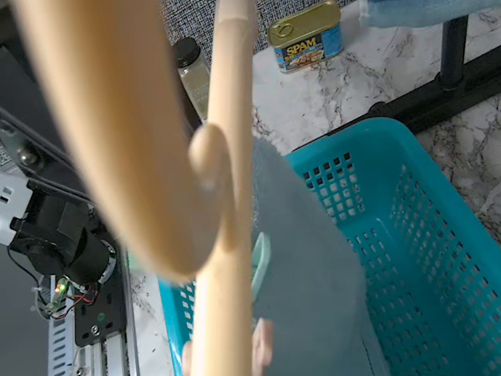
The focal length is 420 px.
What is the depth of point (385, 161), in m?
0.396
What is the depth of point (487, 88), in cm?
46.5
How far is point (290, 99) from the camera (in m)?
0.598
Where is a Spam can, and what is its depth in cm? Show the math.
Position in the image: (305, 36)
Opposite edges: (274, 50), (340, 25)
Apparent span = √((340 - 274)² + (50 - 25)²) = 71 px
Real span ≈ 9.4 cm
Distance = focal length × real span / apparent span = 420 × 9.4 / 71 = 55.6 cm
